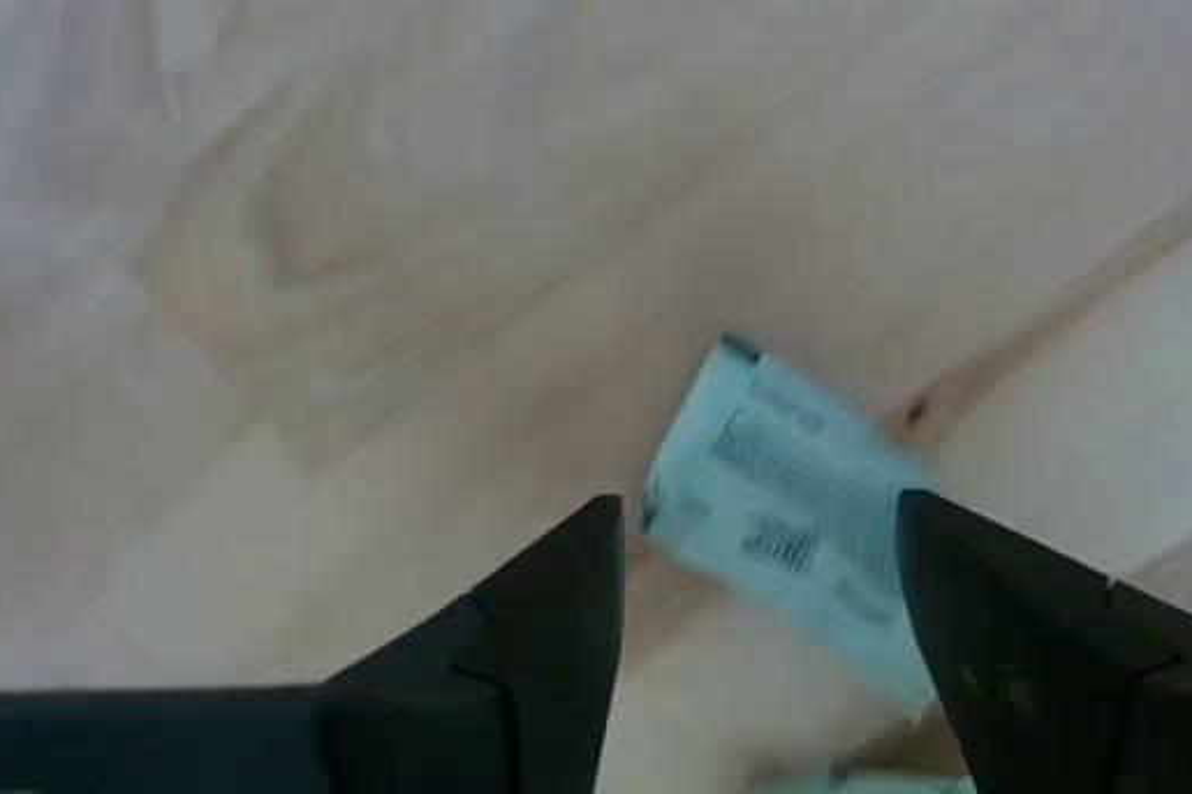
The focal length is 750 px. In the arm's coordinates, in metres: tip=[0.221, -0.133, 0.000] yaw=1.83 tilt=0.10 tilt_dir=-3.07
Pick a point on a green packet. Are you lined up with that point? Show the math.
Green packet: pixel (781, 478)
Going straight down, the gripper lands at: (752, 502)
Offset right in the image ≈ 0.004 m
Offset up in the image ≈ 0.003 m
Image right, in the arm's axes = (cos(yaw), sin(yaw)) = (cos(1.83), sin(1.83)) = (-0.256, 0.967)
Image up, in the arm's axes = (-sin(yaw), cos(yaw)) = (-0.967, -0.256)
Move = offset right × image right + offset up × image up = 0.004 × (-0.256, 0.967) + 0.003 × (-0.967, -0.256) = (-0.004, 0.003) m
Target = tip + move = (0.221, -0.133) + (-0.004, 0.003) = (0.217, -0.130) m
Distance to move = √((-0.004)² + 0.003²) = 0.005 m
Lined up (within 0.02 m)? 0.005 < 0.02, so yes
